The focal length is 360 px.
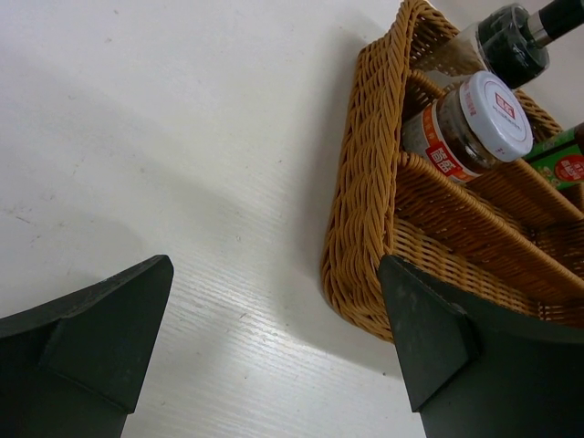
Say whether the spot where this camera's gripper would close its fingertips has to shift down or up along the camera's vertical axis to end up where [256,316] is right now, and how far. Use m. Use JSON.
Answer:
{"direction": "down", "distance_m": 0.037}

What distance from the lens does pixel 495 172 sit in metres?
0.331

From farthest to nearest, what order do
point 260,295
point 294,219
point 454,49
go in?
1. point 454,49
2. point 294,219
3. point 260,295

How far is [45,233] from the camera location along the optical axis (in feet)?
0.549

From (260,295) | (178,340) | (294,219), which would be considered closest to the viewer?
(178,340)

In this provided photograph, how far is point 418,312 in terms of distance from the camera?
106 millimetres

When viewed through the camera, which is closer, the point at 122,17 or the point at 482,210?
the point at 122,17

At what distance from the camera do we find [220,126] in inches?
9.34

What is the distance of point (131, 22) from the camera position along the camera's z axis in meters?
0.228

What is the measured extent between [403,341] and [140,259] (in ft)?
0.442

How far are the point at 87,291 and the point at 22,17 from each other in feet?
0.604

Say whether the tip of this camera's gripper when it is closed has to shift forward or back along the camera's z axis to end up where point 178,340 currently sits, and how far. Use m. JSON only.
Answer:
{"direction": "forward", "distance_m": 0.033}

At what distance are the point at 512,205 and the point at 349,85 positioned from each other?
0.212 metres

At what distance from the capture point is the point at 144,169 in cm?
20.2

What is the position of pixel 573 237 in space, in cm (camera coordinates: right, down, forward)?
(29.3, 1.4, 35.7)

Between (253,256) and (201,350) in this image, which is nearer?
(201,350)

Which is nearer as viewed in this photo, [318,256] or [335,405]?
[335,405]

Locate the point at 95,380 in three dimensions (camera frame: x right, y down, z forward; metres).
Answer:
(-0.050, 0.041, 0.092)

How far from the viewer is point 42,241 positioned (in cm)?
16.6

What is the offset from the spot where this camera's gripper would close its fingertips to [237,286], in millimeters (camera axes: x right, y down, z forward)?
(-23, 20, 58)

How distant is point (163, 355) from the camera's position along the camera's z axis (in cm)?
17.6

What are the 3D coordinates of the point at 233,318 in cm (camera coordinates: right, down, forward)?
(-2.9, 5.3, 20.0)

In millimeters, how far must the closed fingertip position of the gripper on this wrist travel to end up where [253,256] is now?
71

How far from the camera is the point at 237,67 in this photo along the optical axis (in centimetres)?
26.2

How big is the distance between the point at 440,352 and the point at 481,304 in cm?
1.6

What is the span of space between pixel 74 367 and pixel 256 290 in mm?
134

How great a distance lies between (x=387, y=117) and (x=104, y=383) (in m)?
0.210
